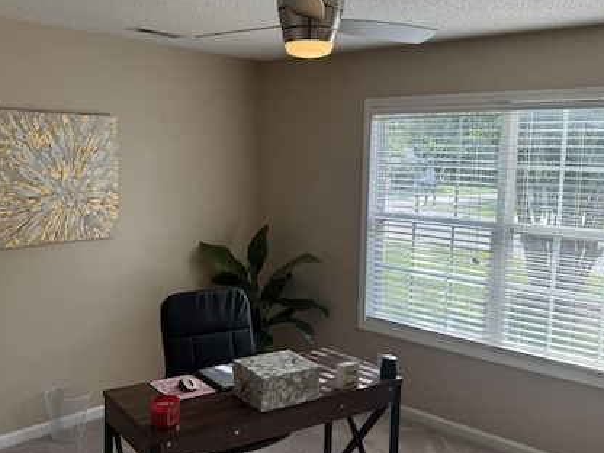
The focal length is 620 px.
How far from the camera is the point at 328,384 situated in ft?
8.73

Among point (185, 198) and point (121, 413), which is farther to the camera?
point (185, 198)

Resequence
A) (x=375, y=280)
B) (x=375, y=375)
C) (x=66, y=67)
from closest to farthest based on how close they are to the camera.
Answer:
1. (x=375, y=375)
2. (x=66, y=67)
3. (x=375, y=280)

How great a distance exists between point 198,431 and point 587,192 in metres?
2.34

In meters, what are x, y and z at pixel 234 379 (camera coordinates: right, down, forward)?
(-0.27, 0.61, 2.50)

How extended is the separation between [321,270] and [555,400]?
1694 mm

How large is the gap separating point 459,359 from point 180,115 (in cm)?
238

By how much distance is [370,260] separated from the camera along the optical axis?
4.18 metres

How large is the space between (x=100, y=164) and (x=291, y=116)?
4.74 ft

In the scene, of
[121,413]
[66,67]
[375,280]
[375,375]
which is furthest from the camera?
[375,280]

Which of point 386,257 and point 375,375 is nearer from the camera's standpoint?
point 375,375

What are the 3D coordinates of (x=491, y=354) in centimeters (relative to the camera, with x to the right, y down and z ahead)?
(110, 75, 370)

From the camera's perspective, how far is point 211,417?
2278mm

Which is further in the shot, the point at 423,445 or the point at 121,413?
the point at 423,445

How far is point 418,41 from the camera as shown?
8.35ft

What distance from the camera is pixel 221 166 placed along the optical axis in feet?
14.7

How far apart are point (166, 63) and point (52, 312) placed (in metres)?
1.73

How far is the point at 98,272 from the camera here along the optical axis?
381cm

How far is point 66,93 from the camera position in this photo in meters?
3.54

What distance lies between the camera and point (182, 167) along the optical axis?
4.21 m

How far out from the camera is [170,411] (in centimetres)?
217

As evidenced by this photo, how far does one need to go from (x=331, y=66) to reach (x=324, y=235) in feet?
3.84

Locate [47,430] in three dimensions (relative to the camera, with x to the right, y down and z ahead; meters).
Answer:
(-1.51, 1.21, 3.64)
